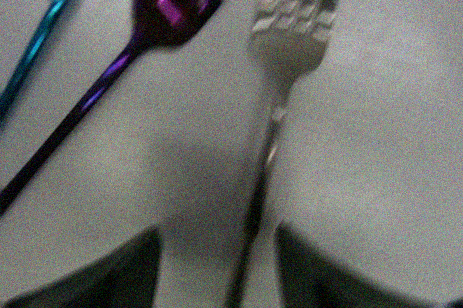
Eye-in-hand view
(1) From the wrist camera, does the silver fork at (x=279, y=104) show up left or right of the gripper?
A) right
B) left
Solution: A
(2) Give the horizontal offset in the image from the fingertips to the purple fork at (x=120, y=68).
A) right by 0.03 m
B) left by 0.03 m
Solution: B
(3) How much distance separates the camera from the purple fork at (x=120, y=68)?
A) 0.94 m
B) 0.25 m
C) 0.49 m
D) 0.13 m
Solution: D
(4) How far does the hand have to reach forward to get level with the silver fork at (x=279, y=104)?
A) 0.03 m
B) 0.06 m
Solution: A
